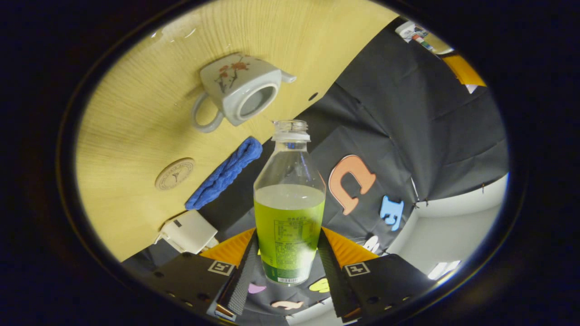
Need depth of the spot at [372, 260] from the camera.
6.3 centimeters
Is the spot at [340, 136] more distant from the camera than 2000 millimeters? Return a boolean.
false
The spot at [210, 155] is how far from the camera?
33.2 centimeters
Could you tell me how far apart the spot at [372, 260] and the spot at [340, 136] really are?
78.7 centimeters
